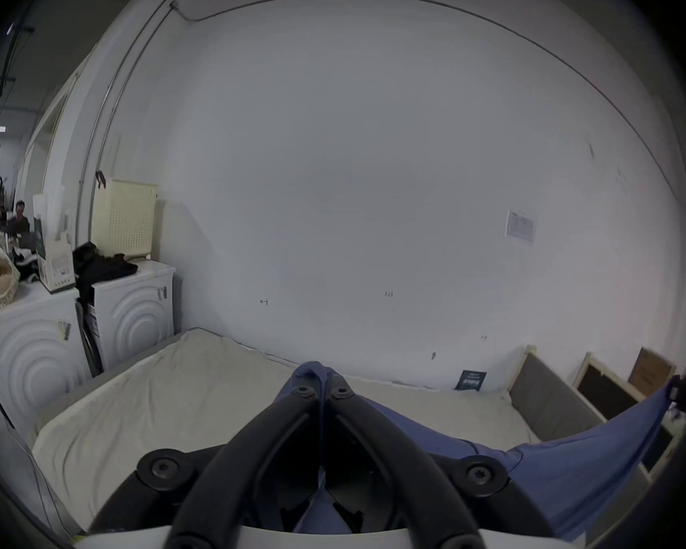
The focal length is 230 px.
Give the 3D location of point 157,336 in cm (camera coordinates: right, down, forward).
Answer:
(-109.5, 37.7, 102.7)

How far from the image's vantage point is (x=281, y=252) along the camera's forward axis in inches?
45.29

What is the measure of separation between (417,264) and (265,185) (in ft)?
2.884

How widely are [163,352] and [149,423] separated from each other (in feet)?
1.489

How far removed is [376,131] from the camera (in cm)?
100.2

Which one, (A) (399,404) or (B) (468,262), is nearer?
(A) (399,404)

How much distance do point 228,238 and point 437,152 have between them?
3.984 ft

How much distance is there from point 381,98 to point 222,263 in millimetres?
1277

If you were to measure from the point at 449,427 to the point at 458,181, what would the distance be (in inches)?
45.71

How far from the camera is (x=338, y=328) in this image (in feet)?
3.858

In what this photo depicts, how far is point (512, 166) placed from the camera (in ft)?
3.112

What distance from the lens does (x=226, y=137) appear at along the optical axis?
3.541ft

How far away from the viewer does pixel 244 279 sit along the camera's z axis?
119.6 cm

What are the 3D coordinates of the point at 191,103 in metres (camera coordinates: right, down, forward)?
(-1.034, -1.211, 1.061)

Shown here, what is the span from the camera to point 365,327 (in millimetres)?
1162

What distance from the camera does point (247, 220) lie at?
3.752 ft

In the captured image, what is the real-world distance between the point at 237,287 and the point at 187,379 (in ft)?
1.962

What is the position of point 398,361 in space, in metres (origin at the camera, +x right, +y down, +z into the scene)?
(0.309, 0.474, 1.170)

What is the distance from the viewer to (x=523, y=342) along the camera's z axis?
42.48 inches

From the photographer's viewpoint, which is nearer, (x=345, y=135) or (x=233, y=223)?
(x=345, y=135)

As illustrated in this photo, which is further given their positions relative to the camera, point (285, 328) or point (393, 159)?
point (285, 328)
